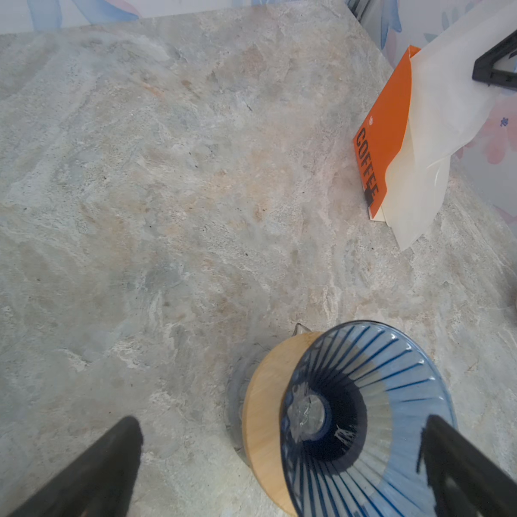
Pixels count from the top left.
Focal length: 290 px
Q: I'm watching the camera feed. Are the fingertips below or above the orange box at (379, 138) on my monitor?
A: Below
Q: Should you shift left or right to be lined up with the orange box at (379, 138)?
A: Right
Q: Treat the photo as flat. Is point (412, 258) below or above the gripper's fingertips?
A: Above
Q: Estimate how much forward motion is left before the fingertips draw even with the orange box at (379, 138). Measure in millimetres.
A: 329 millimetres
